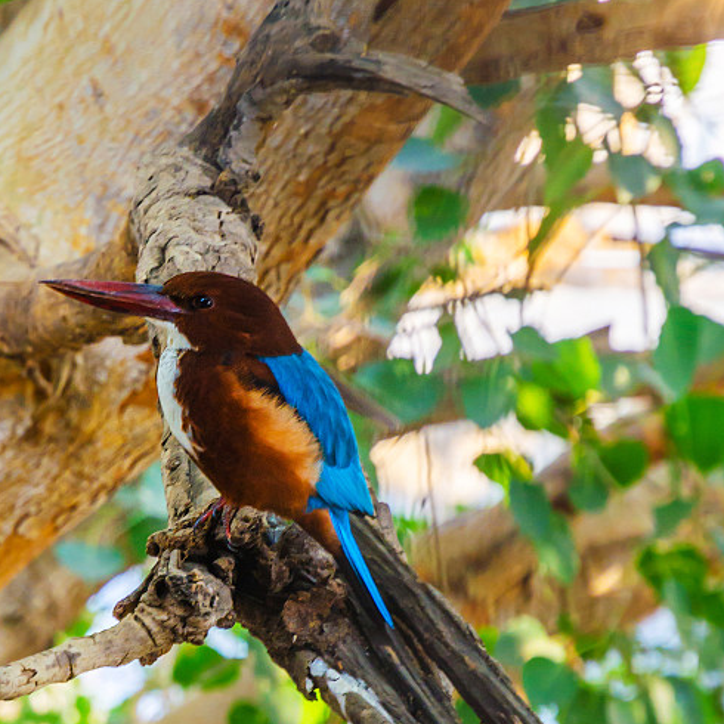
Query: please estimate depth for point (217, 545)
Result: Estimated at 75.2 cm.
Query: distance from camera to the white-throated kingfisher at (250, 405)?
Result: It's about 80.1 cm away.
Query: Point (87, 466) — depth?
Result: Somewhere near 104.8 cm.
Query: Depth estimate for point (24, 432), please.
Result: I'd say 101.9 cm.
